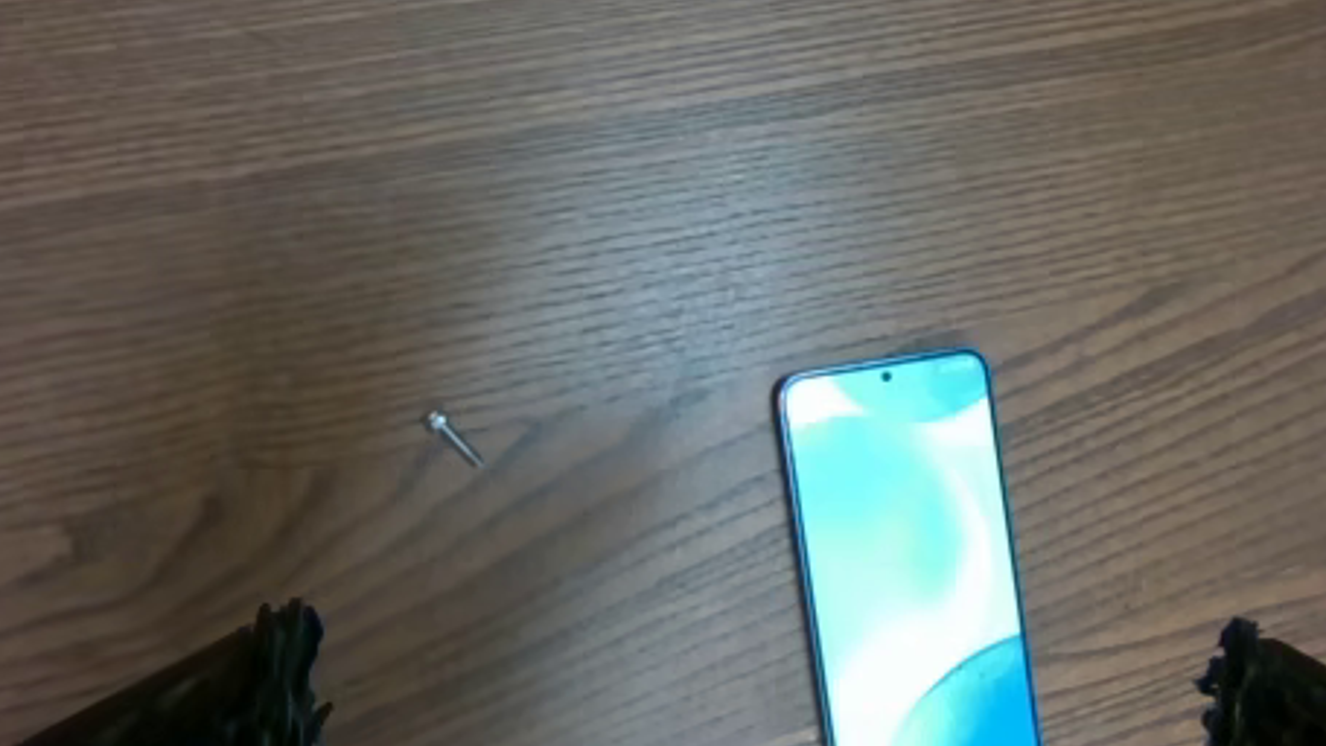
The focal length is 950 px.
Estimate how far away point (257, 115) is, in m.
0.280
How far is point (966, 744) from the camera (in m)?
0.320
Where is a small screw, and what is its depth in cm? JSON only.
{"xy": [441, 429], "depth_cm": 29.0}
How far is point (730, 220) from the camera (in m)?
0.314
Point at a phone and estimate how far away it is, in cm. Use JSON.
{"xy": [890, 423], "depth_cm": 31.6}
